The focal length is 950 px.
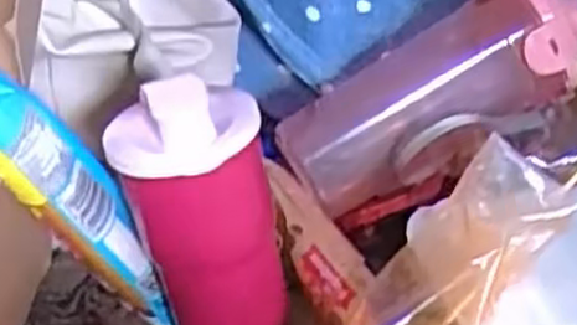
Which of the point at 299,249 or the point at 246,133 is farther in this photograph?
the point at 299,249

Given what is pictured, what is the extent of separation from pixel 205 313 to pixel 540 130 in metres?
0.239

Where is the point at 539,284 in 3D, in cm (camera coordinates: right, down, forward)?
(11.7, 5.7, 44.4)

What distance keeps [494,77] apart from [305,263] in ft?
0.563

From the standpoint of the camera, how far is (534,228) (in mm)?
432

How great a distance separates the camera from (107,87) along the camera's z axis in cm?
56.7

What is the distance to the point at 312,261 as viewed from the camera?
20.53 inches

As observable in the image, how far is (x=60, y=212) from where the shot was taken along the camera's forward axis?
1.526ft

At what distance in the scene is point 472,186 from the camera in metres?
0.475

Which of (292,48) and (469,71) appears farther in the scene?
(292,48)

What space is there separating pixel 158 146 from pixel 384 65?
20.9cm

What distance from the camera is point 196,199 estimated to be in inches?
17.75

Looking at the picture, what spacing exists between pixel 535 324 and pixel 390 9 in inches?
11.58

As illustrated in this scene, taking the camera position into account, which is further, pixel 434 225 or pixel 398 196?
pixel 398 196

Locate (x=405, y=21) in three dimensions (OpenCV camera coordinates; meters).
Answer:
(0.083, -0.100, 0.671)

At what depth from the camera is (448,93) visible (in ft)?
1.940

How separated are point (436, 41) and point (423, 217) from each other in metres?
0.150

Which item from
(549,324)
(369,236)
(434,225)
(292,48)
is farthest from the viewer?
(292,48)

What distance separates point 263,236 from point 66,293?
0.131m

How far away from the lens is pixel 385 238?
56.2 cm

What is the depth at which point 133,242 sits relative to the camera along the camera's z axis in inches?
19.71

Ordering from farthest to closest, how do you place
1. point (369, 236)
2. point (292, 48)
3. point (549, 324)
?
point (292, 48), point (369, 236), point (549, 324)

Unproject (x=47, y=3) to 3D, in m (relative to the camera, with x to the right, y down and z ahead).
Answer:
(-0.145, -0.096, 0.578)
